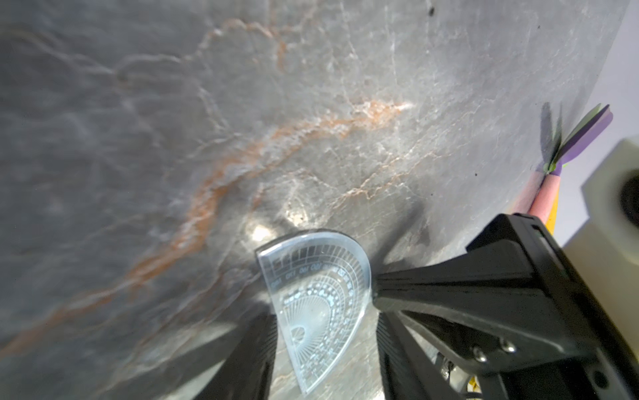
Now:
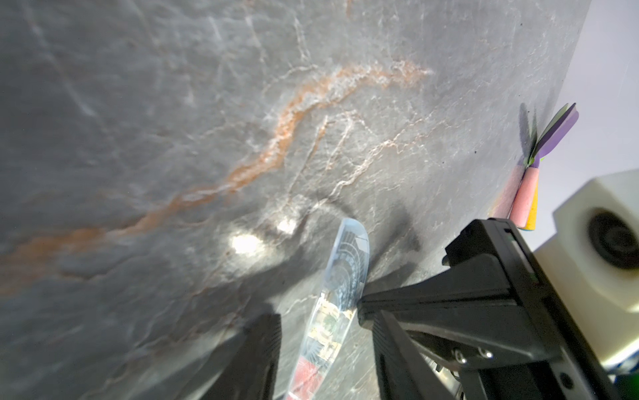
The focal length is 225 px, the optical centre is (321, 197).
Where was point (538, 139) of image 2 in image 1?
[562, 143]
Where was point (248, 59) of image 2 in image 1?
[135, 147]
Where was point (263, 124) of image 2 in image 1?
[170, 211]
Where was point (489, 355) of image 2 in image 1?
moved
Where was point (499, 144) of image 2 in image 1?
[508, 160]
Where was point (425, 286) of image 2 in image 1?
moved
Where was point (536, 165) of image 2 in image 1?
[558, 172]
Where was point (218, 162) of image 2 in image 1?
[112, 262]
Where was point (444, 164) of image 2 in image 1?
[434, 196]
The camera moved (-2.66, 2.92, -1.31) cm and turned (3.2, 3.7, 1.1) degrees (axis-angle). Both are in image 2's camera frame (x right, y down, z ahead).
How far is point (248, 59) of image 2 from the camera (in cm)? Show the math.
In image 1: (135, 147)
Lens distortion: small, but non-square pixels can throw off triangulation
Depth by eye ~ 6.3 cm
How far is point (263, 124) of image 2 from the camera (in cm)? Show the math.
In image 1: (170, 211)
Lens distortion: small
Corrected for the turn = (170, 211) rotated by (-3.2, -3.7, -1.1) degrees = (147, 228)
Parallax in x = 147 - 263 = -116 px
Pixels from centre = 147 - 321 = -174 px
Depth = (focal length * move right - pixels from centre * move ahead) / parallax = (225 * (-2.66) - (-174) * (-1.31)) / (-116) = (-598.5 - 227.94) / (-116) = -826.44 / (-116) = 7.1 cm
